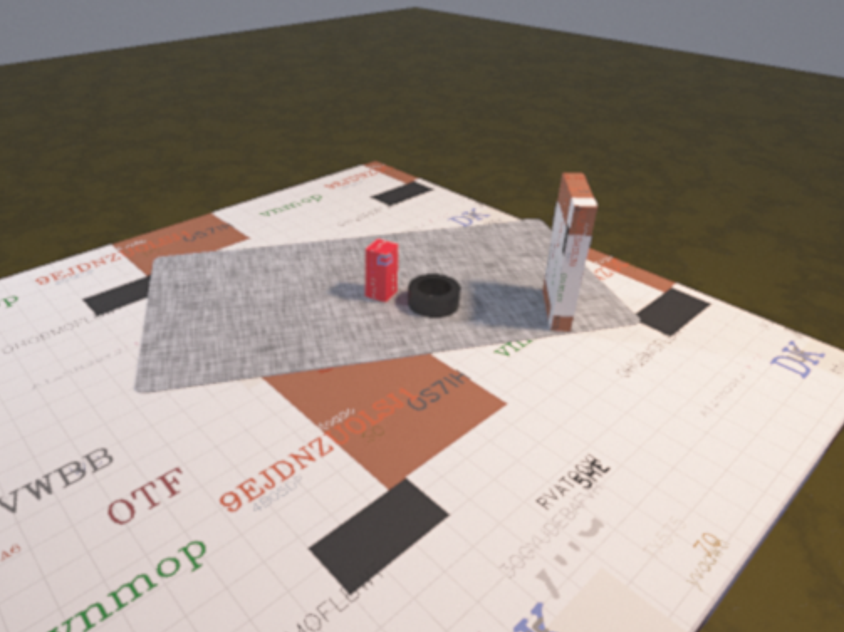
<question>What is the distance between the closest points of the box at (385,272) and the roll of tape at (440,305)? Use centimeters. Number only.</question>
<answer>1.5</answer>
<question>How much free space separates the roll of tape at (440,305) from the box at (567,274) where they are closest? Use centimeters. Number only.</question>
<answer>8.0</answer>
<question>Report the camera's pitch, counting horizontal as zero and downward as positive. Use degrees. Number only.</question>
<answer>34</answer>
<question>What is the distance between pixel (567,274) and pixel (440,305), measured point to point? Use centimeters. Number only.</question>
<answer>11.4</answer>
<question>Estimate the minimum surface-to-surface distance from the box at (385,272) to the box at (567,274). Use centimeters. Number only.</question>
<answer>14.0</answer>
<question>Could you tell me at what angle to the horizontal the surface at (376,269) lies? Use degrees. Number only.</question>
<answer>90</answer>
